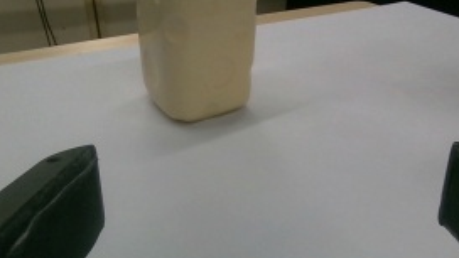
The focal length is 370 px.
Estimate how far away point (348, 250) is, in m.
0.212
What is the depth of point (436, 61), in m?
0.456
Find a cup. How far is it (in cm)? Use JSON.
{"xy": [196, 2], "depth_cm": 25.4}
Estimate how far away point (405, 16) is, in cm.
61.8
